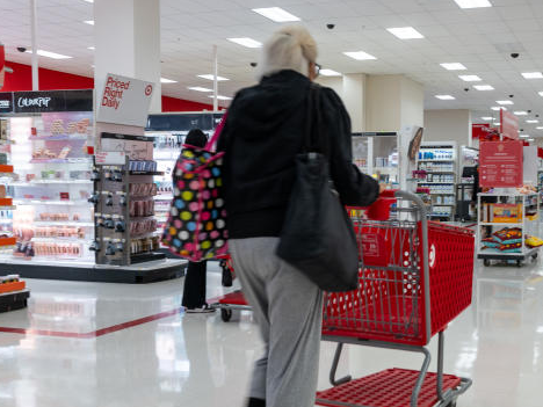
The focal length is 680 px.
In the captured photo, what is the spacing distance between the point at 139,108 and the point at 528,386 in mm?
6298

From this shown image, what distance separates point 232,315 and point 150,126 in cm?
505

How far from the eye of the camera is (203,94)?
22.9 m

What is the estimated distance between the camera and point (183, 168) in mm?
2336

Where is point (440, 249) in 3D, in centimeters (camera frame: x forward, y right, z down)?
(291, 74, 20)

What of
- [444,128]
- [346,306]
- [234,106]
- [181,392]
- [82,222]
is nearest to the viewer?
[234,106]

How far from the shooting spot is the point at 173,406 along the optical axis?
3.61m

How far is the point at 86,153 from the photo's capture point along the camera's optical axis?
9.15 m

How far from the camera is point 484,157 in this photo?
31.8ft

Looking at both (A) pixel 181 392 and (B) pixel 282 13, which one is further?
(B) pixel 282 13

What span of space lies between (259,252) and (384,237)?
81cm

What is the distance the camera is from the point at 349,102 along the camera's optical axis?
1745cm

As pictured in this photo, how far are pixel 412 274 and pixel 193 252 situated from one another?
38.8 inches

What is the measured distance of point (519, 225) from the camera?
9.69 meters

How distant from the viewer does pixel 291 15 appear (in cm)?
1189

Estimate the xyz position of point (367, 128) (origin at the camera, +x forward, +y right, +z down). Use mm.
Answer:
(17662, 2526, -1972)

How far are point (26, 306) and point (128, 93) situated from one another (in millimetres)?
2868

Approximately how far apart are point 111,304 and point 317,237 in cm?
527

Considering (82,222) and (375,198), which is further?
(82,222)

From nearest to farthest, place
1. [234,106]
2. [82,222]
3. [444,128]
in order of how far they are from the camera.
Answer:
[234,106]
[82,222]
[444,128]

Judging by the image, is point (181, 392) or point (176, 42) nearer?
point (181, 392)

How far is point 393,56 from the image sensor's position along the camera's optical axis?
15.0 meters

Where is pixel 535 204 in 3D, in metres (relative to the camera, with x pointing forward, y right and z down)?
(12.59, 5.10, 0.02)
